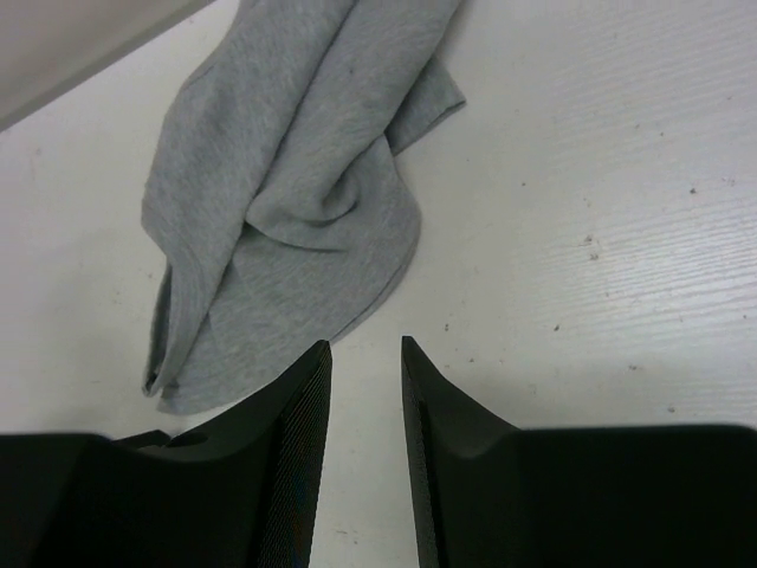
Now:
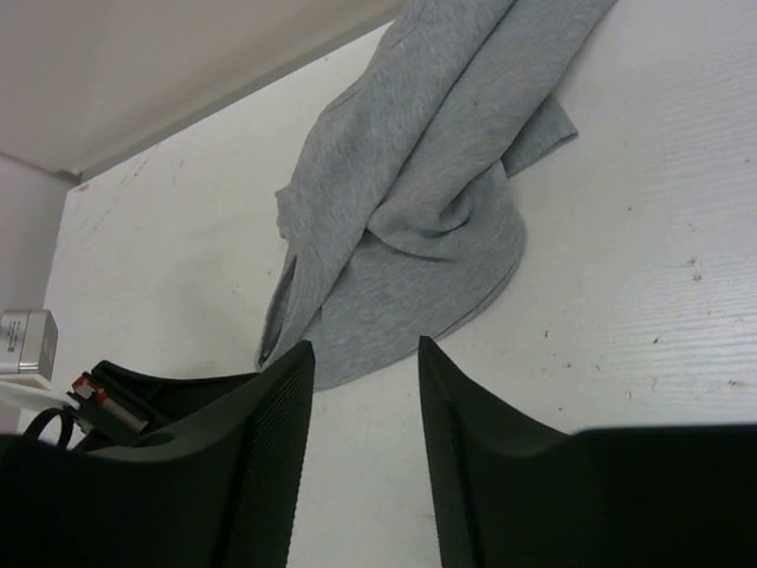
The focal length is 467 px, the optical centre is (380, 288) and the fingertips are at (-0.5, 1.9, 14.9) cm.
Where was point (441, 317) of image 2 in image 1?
[338, 315]
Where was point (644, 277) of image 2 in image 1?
[541, 259]
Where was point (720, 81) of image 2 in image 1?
[607, 37]
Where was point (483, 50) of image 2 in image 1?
[357, 7]
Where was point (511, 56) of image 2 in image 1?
[388, 13]
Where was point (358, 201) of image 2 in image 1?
[233, 191]
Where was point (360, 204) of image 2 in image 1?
[235, 194]
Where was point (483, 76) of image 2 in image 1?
[358, 38]
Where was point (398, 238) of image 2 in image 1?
[282, 230]
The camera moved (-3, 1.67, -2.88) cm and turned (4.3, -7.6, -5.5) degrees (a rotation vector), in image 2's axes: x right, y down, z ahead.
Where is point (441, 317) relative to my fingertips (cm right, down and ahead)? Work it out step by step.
Same point in image 1: (338, 315)
Lens distortion: small
Corrected for the turn = (338, 315) rotated by (-4.3, 7.6, 5.5) degrees = (396, 349)
Disparity in x = 396 - 441 = -45 px
Pixels from centre = 396 - 380 = 16 px
Depth = (focal length * move right - pixels from centre * move ahead) / disparity = (467 * (-3) - 16 * (-2.88)) / (-45) = (-1401 - (-46.08)) / (-45) = -1354.92 / (-45) = 30.1 cm
Right of the camera = (x - centre x) * depth / focal length = (441 - 380) * 30.1 / 467 = 3.9 cm
Down from the camera = (y - centre y) * depth / focal length = (317 - 288) * 30.1 / 467 = 1.9 cm
Offset = (right, down, depth) - fingertips = (3.9, 1.9, 30.1) - (-0.5, 1.9, 14.9) = (4.4, 0.0, 15.2) cm
Is that point where the fingertips would close? no
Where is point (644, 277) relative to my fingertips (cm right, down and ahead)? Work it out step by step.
Same point in image 1: (541, 259)
Lens distortion: small
Corrected for the turn = (541, 259) rotated by (-4.3, 7.6, 5.5) degrees = (614, 313)
Disparity in y = 313 - 277 = 36 px
Pixels from centre = 313 - 288 = 25 px
Depth = (focal length * move down - pixels from centre * move ahead) / disparity = (467 * 1.67 - 25 * (-2.88)) / 36 = (779.89 - (-72)) / 36 = 851.89 / 36 = 23.7 cm
Right of the camera = (x - centre x) * depth / focal length = (644 - 380) * 23.7 / 467 = 13.4 cm
Down from the camera = (y - centre y) * depth / focal length = (277 - 288) * 23.7 / 467 = -0.6 cm
Offset = (right, down, depth) - fingertips = (13.4, -0.6, 23.7) - (-0.5, 1.9, 14.9) = (13.9, -2.5, 8.8) cm
Is that point where the fingertips would close? no
